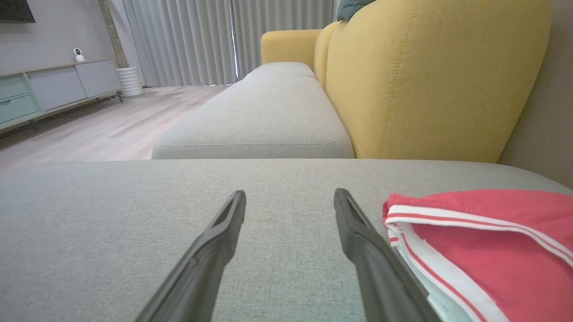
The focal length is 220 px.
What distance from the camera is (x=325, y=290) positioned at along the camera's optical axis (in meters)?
0.17

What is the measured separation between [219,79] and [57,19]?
1942mm

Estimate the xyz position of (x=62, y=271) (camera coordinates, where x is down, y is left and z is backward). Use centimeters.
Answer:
(8.5, 20.6, -19.2)

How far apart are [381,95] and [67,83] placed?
289.4 centimetres

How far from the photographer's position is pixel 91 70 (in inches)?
89.23

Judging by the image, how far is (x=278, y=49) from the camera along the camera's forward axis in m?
2.50

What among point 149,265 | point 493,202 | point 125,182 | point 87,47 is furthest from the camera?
point 87,47

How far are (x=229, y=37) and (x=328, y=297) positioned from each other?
12.734 feet

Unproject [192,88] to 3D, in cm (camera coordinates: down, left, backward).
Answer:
(-138.0, 143.9, -334.6)

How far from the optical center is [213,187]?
0.30 m

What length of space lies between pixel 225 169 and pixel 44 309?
0.811 feet

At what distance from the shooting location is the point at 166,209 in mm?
261

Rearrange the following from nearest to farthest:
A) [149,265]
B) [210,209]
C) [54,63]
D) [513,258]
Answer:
[513,258], [149,265], [210,209], [54,63]

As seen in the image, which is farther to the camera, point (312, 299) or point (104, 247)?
point (104, 247)

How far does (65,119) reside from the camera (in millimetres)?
2175

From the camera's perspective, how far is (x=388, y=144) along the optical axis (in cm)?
49.1

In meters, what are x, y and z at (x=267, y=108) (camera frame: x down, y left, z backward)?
(-0.223, 0.063, -0.700)

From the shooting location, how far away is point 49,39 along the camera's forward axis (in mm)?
2064

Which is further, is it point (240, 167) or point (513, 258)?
point (240, 167)

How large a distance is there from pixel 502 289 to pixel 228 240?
0.554ft

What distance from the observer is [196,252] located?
0.07 meters

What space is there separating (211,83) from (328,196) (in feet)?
12.85

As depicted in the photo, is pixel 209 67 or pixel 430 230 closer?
pixel 430 230
